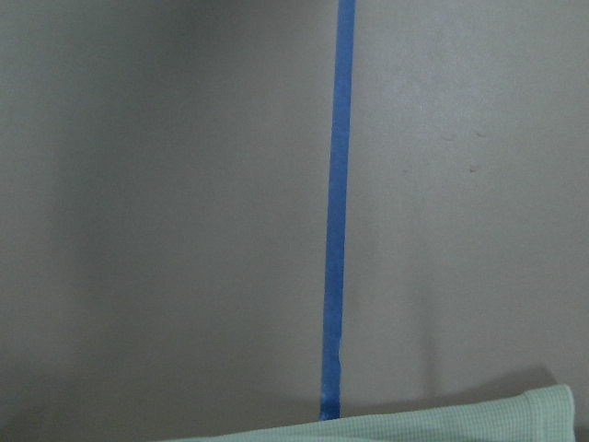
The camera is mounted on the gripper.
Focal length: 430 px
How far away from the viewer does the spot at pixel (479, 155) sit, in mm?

The camera is 237 mm from the spot at pixel (479, 155).

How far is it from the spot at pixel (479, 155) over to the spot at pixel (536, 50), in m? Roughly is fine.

I get 0.08 m.

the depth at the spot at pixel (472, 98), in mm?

244 mm or so.

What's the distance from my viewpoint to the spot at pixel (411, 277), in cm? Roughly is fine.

Maybe 23 cm.

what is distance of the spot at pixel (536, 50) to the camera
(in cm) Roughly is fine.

The spot at pixel (536, 50) sits about 25 cm away.

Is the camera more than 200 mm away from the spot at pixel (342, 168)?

yes

